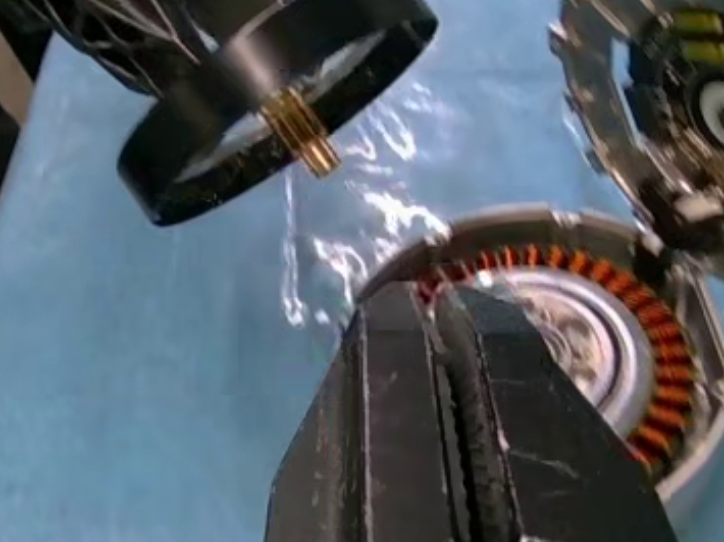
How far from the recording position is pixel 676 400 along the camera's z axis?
183mm

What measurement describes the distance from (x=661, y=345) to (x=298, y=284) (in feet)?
0.40

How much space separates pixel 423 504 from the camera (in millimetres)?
63

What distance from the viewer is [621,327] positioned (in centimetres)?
19.5

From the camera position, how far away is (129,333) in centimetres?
27.5

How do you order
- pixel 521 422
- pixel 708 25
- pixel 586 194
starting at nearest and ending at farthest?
pixel 521 422 → pixel 708 25 → pixel 586 194

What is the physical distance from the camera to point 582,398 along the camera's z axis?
73 mm

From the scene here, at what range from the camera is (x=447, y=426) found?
72mm

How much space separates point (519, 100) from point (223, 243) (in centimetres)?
12.2

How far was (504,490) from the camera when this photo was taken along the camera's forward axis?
65mm

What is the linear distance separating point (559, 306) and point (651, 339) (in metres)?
0.02

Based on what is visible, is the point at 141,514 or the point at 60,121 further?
the point at 60,121

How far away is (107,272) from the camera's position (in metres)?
0.30

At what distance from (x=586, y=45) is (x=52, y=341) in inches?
8.02

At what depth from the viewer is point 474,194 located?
0.28 metres

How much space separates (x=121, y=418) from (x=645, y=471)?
212 millimetres

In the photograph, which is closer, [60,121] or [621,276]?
[621,276]

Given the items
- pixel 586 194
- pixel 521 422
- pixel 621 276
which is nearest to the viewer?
pixel 521 422

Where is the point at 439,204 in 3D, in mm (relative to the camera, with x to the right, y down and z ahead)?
(27, -22, 278)

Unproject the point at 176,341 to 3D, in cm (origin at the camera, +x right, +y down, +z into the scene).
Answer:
(-6.2, 2.4, 26.7)

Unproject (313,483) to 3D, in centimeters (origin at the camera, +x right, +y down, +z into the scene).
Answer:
(-0.4, 1.8, 6.8)
